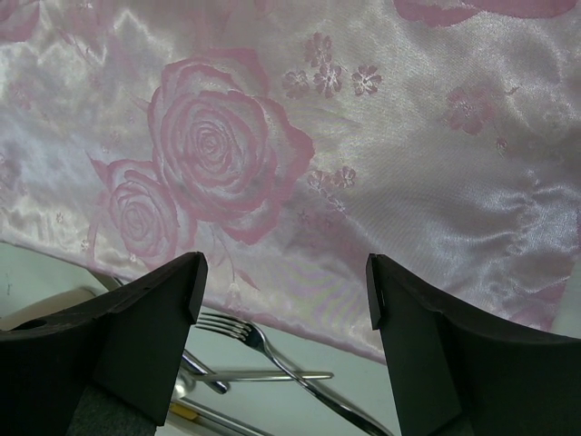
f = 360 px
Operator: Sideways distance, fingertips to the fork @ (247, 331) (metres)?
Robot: That's 0.040 m to the left.
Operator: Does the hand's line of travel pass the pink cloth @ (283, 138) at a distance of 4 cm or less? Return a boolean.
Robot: True
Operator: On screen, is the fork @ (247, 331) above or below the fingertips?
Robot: The fork @ (247, 331) appears below the fingertips in the frame.
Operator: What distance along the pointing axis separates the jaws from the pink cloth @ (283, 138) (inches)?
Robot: Roughly 4.1 in ahead of the tips.
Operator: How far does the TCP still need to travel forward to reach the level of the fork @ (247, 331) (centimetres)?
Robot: 4.3 cm or so.
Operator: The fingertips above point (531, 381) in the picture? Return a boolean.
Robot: True.
